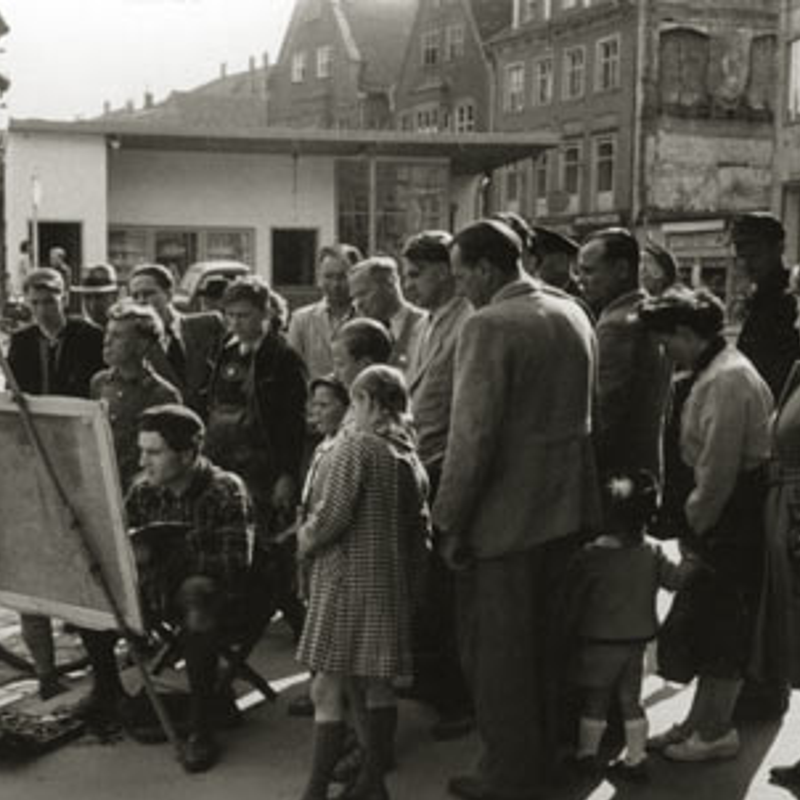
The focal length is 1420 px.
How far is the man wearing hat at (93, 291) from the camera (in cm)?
824.2
